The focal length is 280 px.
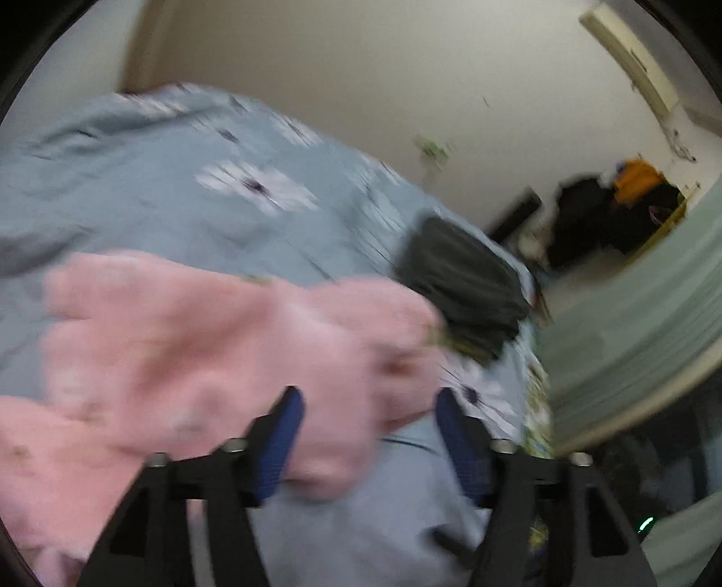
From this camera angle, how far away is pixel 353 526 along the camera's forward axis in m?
0.229

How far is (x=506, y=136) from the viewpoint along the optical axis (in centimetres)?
126.3

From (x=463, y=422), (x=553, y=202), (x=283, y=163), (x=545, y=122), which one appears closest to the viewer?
(x=463, y=422)

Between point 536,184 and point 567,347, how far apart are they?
1053mm

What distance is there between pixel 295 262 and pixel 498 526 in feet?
1.140

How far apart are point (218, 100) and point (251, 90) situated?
1.336m

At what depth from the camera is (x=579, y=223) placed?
1281 mm

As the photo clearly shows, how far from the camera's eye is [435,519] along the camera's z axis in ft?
0.883

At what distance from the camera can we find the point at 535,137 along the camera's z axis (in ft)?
3.931

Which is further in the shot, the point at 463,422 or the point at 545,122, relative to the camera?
the point at 545,122

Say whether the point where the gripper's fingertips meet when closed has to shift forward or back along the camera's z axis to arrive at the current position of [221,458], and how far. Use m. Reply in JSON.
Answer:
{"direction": "back", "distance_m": 0.063}

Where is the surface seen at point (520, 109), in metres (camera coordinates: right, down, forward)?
(0.928, -1.234, 1.107)

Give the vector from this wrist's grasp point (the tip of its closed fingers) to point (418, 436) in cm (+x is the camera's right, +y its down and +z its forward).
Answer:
(6.8, 11.6, 19.2)

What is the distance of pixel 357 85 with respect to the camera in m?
1.260

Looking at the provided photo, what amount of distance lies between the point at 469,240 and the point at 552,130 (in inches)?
62.01

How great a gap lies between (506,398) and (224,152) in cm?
77.6

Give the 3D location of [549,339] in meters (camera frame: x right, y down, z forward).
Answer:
(1.132, 0.137, 1.421)

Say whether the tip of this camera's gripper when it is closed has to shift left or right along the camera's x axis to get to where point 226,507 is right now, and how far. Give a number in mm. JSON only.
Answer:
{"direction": "left", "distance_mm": 34}

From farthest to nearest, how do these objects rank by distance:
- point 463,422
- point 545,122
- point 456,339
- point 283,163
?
point 545,122 > point 283,163 > point 456,339 > point 463,422

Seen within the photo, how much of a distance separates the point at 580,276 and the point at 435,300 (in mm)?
1872

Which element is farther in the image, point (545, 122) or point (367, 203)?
point (545, 122)

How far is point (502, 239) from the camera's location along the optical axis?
1649 millimetres

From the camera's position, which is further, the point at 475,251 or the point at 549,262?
the point at 549,262

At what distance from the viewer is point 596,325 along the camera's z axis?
113.8 cm

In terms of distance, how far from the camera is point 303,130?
66.7cm

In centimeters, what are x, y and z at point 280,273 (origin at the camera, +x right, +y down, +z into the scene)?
(-10.6, -5.4, 33.5)

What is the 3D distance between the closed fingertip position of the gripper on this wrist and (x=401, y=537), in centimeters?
24.2
